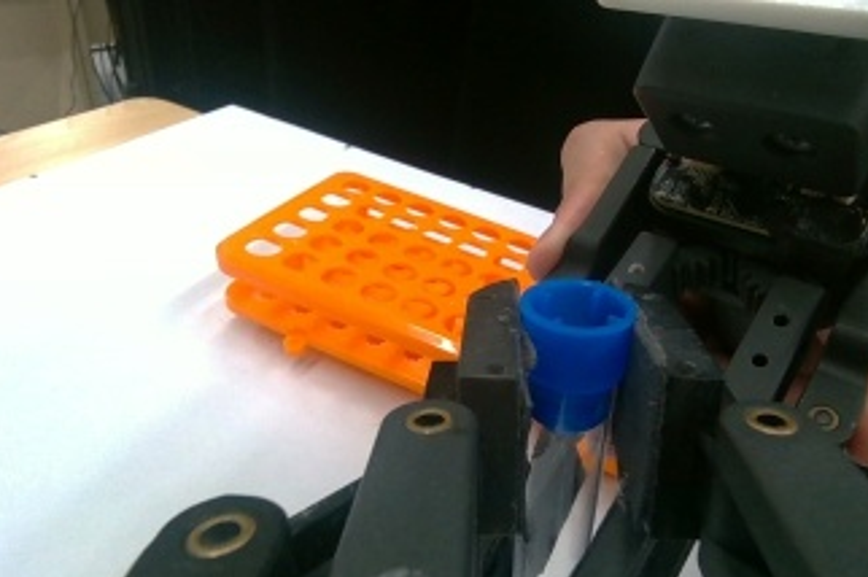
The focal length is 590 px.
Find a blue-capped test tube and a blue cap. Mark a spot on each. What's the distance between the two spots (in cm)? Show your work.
Blue-capped test tube: at (562, 451), depth ≈ 9.7 cm
Blue cap: at (556, 303), depth ≈ 10.6 cm
Difference in the image plane ≈ 2.5 cm
Depth difference = 10.6 − 9.7 = 0.9 cm
Total distance = √(difference in the image plane² + depth difference²) = √(2.5² + 0.9²) = 2.7 cm
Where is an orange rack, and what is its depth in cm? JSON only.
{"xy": [359, 265], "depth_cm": 30.5}
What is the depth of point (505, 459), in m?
0.081
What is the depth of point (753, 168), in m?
0.119
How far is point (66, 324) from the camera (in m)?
0.296
